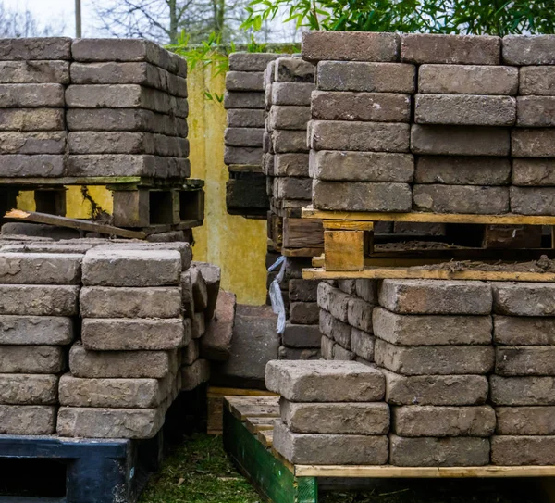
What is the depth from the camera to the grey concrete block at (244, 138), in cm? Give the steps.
Opposite edges: (224, 136), (262, 137)
Physical size parallel to the image plane ≈ 36.8 cm
Apparent size = √((262 - 224)² + (137 - 136)²) = 38 px
Focal length ≈ 1060 px
Distance from the camera = focal length × physical size / apparent size = 1060 × 36.8 / 38 = 1026.5 cm
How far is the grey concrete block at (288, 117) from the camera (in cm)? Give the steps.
Opposite edges: (266, 117), (310, 118)
Physical size parallel to the image plane ≈ 32.3 cm
Apparent size = √((310 - 266)² + (118 - 117)²) = 44 px
Distance from the camera = focal length × physical size / apparent size = 1060 × 32.3 / 44 = 778.1 cm
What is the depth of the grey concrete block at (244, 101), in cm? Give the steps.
Opposite edges: (223, 100), (264, 100)
Physical size parallel to the image plane ≈ 38.8 cm
Apparent size = 264 - 223 = 41 px
Distance from the camera = focal length × physical size / apparent size = 1060 × 38.8 / 41 = 1003.1 cm
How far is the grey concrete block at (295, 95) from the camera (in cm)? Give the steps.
Opposite edges: (271, 87), (315, 87)
Physical size parallel to the image plane ≈ 32.2 cm
Apparent size = 315 - 271 = 44 px
Distance from the camera = focal length × physical size / apparent size = 1060 × 32.2 / 44 = 775.7 cm
